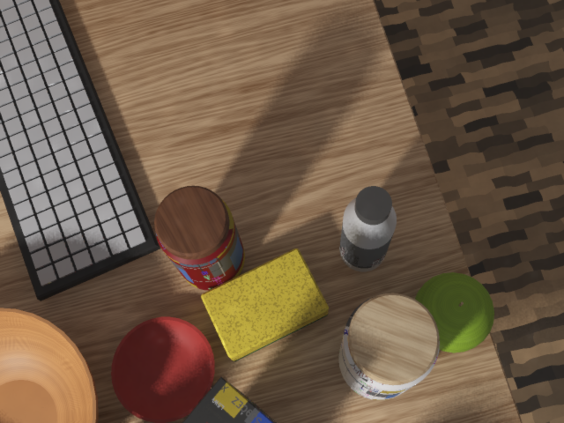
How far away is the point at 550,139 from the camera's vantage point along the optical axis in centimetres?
155.0

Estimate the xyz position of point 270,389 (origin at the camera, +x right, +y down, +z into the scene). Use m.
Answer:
(-0.011, 0.171, 0.700)

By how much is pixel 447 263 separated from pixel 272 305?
0.597 ft

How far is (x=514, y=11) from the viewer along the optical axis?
5.410ft

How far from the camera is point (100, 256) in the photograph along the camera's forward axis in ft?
2.396

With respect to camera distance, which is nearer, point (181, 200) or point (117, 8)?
point (181, 200)

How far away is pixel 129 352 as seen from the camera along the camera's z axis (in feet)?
2.313

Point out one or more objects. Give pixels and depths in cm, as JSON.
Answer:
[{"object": "sponge", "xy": [264, 304], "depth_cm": 69.2}, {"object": "bowl", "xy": [162, 369], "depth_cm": 70.6}]

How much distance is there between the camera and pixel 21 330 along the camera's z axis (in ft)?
2.263

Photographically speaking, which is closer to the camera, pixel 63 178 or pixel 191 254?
pixel 191 254

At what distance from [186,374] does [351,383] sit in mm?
161

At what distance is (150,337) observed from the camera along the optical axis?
71.2 centimetres

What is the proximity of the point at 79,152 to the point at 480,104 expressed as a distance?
3.454ft

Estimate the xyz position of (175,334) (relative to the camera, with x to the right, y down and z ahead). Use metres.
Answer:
(-0.104, 0.120, 0.712)

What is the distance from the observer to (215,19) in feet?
2.719

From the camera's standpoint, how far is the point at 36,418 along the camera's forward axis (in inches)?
27.44

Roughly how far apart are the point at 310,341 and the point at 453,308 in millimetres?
146

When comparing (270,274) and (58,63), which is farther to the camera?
(58,63)
